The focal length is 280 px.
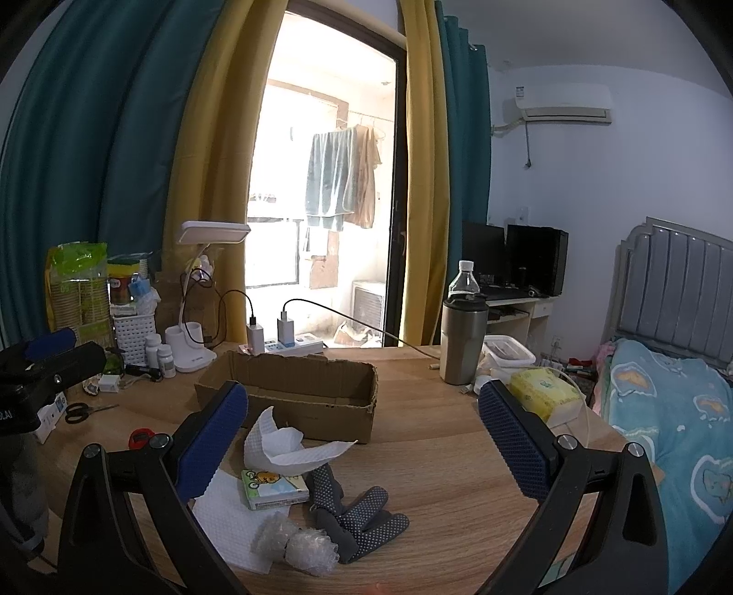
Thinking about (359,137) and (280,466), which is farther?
(359,137)

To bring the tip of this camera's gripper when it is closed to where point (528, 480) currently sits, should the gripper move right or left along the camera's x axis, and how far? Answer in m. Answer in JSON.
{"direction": "right", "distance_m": 0.048}

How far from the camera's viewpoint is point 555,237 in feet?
4.974

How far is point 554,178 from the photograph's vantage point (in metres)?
1.659

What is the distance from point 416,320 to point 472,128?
1.290 meters

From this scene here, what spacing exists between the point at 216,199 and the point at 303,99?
1.593m

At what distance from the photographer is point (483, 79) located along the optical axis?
135.9 cm

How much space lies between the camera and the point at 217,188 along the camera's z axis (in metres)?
0.662

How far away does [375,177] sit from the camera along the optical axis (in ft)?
5.923

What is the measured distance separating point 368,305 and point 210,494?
79.36 inches

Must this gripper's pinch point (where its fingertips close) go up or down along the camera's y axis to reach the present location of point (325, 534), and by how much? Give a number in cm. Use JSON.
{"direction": "down", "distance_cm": 17.3}

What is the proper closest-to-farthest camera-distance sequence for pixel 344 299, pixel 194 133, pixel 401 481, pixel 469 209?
pixel 401 481, pixel 194 133, pixel 469 209, pixel 344 299

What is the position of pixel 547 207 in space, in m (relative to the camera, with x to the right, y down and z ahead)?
(1.421, -0.707, 1.743)

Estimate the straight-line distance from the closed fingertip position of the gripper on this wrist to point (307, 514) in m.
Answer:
0.220

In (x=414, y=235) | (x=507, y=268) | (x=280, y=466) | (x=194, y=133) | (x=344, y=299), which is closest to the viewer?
(x=280, y=466)

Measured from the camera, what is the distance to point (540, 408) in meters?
0.353

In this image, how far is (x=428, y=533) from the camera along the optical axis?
203 millimetres

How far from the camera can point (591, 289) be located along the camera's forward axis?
1.560 metres

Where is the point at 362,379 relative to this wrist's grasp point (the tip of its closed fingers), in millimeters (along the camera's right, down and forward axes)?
(-1, 96, 324)

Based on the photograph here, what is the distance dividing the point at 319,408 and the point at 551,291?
5.895ft

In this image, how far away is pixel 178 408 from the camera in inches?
14.55

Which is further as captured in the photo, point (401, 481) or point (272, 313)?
point (272, 313)

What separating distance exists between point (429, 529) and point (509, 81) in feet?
9.305

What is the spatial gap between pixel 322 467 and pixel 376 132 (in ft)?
6.686

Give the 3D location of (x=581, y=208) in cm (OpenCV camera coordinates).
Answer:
(161.2, -66.6, 153.9)

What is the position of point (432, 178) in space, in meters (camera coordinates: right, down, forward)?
(0.294, -0.506, 1.085)

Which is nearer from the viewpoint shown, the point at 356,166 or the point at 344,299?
the point at 356,166
